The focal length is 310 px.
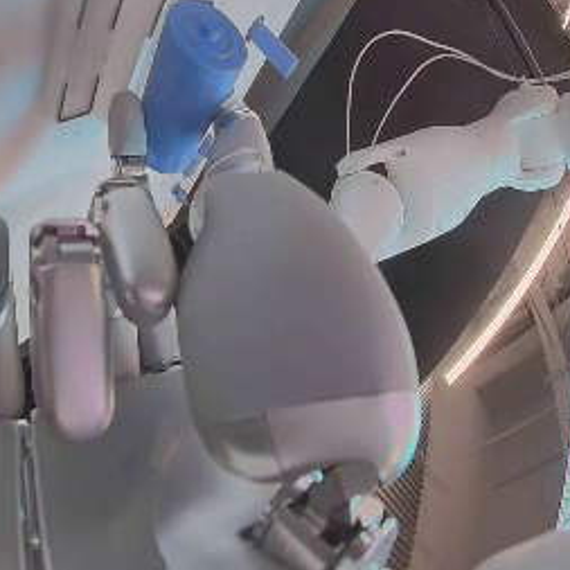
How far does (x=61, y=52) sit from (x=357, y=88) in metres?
0.682

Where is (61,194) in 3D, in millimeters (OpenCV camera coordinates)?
(-133, -39, 145)

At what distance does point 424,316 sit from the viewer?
39.75 inches

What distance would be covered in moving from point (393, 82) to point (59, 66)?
0.704 m

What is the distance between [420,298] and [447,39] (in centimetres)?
61.8

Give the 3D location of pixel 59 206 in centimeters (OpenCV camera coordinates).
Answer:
(-13.8, -3.4, 14.9)

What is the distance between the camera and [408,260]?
95.3 centimetres

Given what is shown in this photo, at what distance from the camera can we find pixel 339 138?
692mm

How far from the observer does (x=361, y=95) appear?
2.116 feet

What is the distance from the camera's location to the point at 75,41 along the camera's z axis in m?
0.074

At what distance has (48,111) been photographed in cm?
9.3

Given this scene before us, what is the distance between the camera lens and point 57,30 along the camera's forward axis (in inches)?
2.73

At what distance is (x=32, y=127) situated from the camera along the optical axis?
90mm

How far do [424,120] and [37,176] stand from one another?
0.735 metres

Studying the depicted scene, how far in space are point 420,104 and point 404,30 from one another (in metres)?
0.138

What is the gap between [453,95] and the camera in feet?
1.993

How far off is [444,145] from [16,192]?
0.416 metres

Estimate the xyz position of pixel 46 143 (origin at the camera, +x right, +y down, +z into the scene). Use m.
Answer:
(-0.111, -0.050, 0.105)
